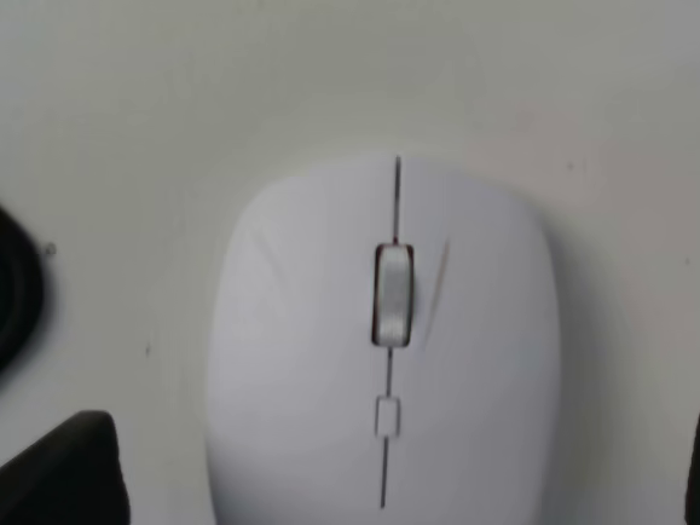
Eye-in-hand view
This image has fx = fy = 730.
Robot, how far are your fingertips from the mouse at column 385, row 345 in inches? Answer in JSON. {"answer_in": 0.5}
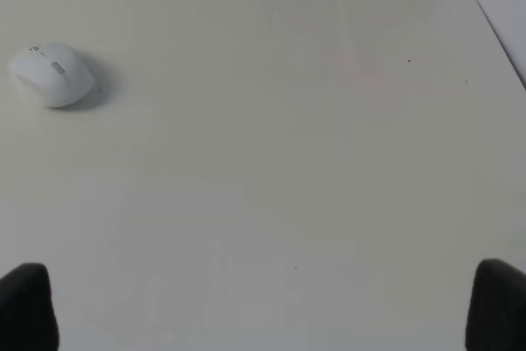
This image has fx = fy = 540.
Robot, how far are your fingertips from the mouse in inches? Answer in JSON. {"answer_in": 16.5}
